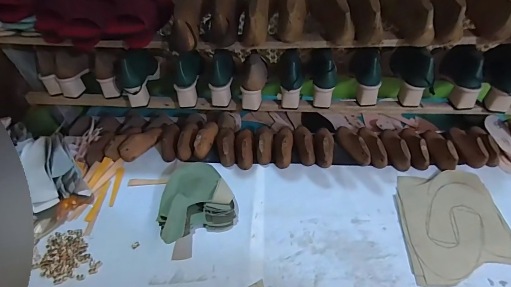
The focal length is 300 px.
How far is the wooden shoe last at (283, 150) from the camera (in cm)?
82.2
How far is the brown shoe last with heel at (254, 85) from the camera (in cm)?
81.5
